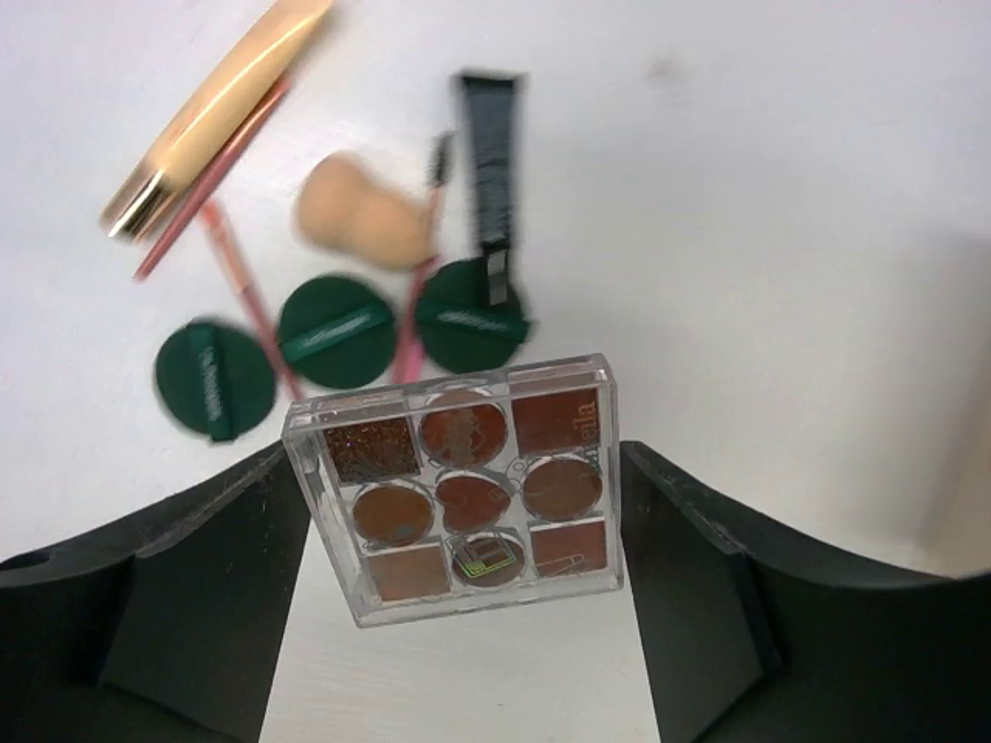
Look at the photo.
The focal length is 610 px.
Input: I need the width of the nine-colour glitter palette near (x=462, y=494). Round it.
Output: ~7 centimetres
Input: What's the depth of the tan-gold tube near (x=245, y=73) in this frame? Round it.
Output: ~24 centimetres
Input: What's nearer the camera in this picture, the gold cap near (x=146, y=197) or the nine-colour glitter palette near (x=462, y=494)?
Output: the nine-colour glitter palette
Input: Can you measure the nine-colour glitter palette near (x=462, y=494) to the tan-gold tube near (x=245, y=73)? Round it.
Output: ~20 centimetres
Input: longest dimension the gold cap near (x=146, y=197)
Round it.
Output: ~3 centimetres
